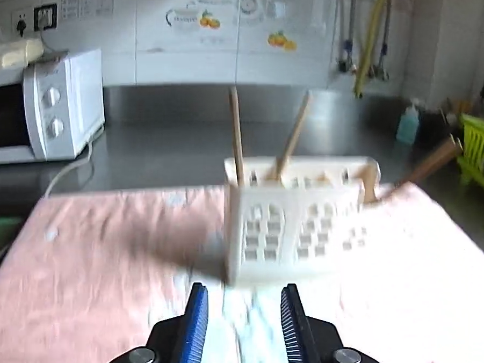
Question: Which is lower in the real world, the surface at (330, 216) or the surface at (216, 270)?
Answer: surface at (216, 270)

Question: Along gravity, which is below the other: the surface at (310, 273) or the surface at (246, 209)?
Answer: surface at (310, 273)

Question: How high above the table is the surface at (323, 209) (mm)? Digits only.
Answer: 112

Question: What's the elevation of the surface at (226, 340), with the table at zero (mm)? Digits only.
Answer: 0

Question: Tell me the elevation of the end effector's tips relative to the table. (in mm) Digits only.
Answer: 190

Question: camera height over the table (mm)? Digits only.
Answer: 285

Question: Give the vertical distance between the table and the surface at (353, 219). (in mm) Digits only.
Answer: 94

